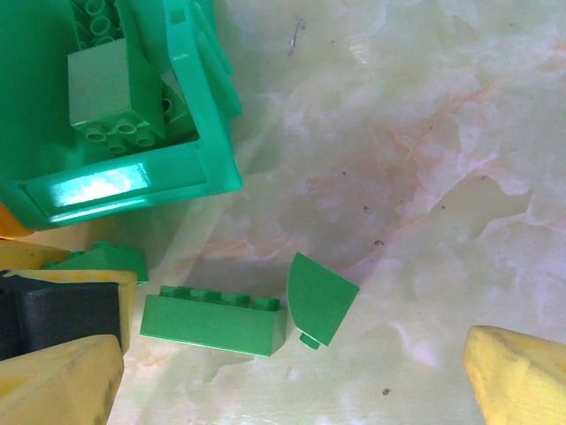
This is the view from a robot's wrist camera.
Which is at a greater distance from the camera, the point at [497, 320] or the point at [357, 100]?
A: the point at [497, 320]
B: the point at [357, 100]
B
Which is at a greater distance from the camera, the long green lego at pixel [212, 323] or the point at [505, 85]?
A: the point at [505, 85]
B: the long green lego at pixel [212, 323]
A
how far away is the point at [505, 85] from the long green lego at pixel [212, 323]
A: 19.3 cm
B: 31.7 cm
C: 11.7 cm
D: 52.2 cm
A
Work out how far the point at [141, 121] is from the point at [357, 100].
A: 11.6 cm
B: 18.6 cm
A
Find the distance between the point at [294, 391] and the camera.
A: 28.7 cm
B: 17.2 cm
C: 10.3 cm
B
